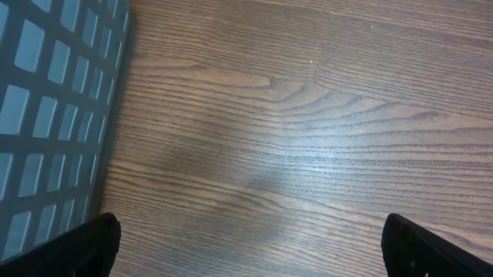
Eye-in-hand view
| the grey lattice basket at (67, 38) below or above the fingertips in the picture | above |
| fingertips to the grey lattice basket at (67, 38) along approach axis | 0.10 m |
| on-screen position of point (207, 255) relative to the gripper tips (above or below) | below |
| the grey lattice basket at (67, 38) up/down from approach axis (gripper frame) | up by 0.06 m |
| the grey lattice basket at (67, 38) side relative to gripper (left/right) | left |
